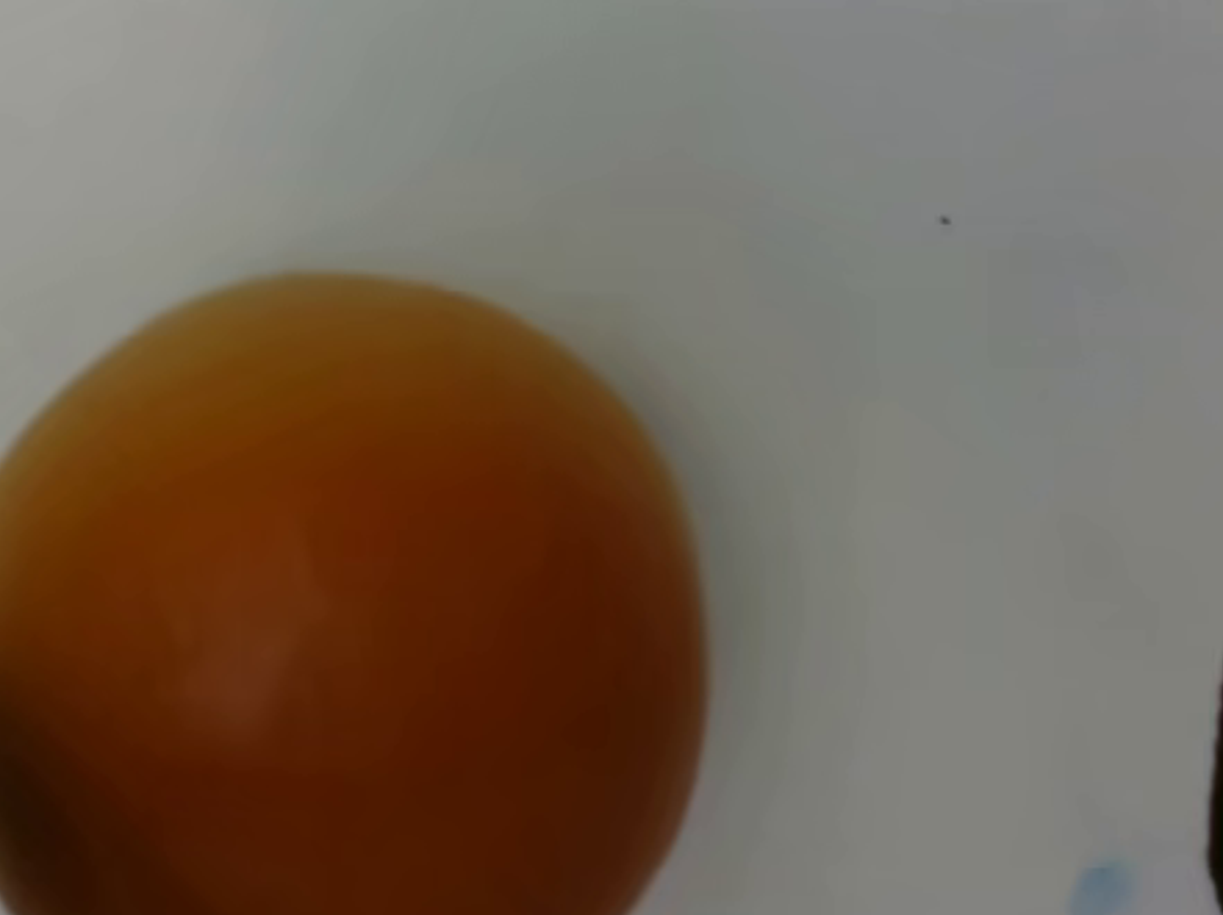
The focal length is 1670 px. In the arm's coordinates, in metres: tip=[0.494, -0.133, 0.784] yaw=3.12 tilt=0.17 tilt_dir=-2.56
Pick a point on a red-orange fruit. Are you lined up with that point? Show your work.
Red-orange fruit: pixel (323, 608)
Going straight down, the gripper lands at: (573, 705)
Gap right in the image ≈ -0.018 m
Gap up in the image ≈ 0.010 m
Image right, in the arm's axes = (cos(yaw), sin(yaw)) = (cos(3.12), sin(3.12)) = (-1.000, 0.022)
Image up, in the arm's axes = (-sin(yaw), cos(yaw)) = (-0.022, -1.000)
Move = gap right × image right + gap up × image up = -0.018 × (-1.000, 0.022) + 0.010 × (-0.022, -1.000) = (0.018, -0.010) m
New position = tip + move = (0.494, -0.133) + (0.018, -0.010) = (0.512, -0.143) m
Length of the move = √(0.018² + (-0.010)²) = 0.021 m
Lined up (within 0.02 m)? 0.021 ≥ 0.02, so no
